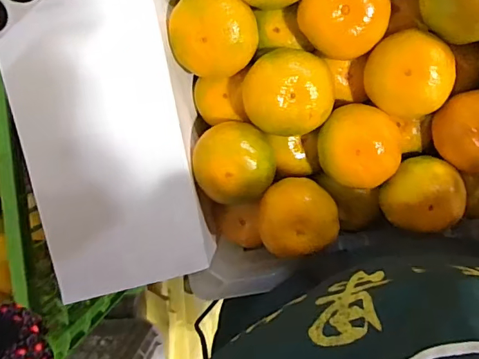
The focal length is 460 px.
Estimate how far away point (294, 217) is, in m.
0.356
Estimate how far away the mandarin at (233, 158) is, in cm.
38.0
